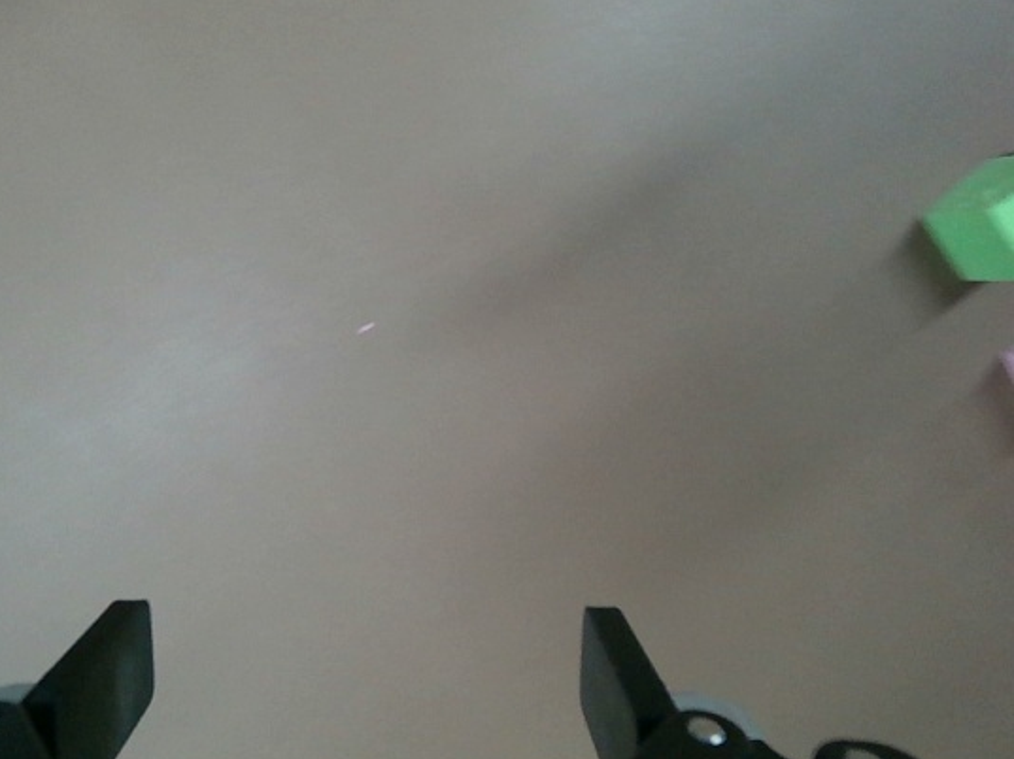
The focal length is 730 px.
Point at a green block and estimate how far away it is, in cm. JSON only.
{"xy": [969, 225], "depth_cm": 48.5}
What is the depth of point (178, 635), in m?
0.545
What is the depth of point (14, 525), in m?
0.530
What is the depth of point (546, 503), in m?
0.539
